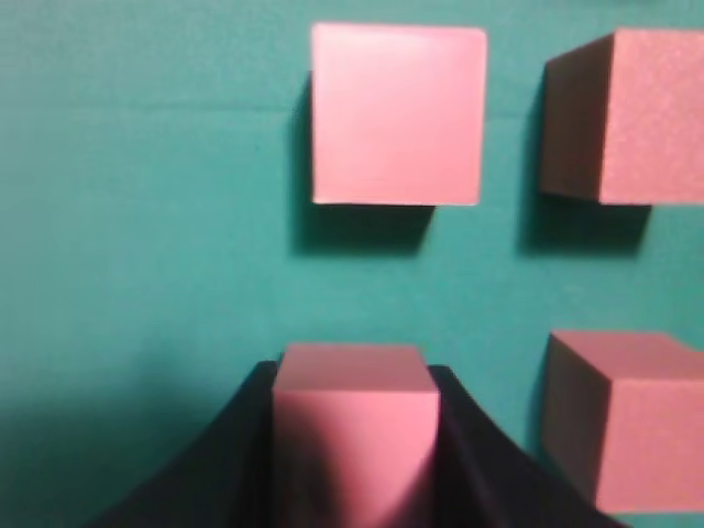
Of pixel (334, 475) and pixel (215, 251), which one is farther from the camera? pixel (215, 251)
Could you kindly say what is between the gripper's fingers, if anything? There is a pinkish-red cube between the gripper's fingers.
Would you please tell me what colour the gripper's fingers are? The gripper's fingers are black.
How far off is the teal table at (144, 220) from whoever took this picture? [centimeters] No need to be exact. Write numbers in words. thirteen centimetres
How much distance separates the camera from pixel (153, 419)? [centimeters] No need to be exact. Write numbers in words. fourteen centimetres
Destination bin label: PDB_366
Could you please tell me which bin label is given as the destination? The destination bin label is PDB_366.
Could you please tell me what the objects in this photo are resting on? They are resting on a flat teal-green surface.
